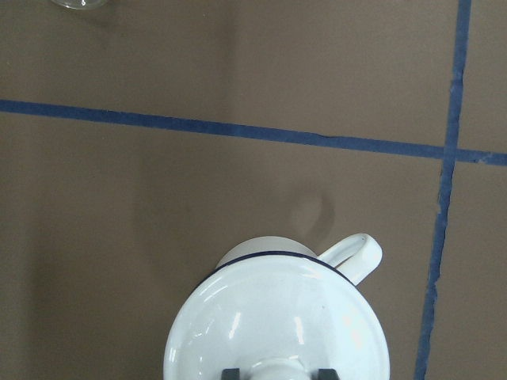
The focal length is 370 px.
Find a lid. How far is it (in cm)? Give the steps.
Position in the image: (266, 306)
Edges: (177, 316), (375, 316)
Span in the image = 375 - 177 = 198 px
Actual span ~ 9.5 cm
Distance from the camera = focal length * actual span / span in the image = 370 * 9.5 / 198 = 17.8 cm
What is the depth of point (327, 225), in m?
0.289
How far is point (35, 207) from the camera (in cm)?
29.4
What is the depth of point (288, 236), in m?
0.290
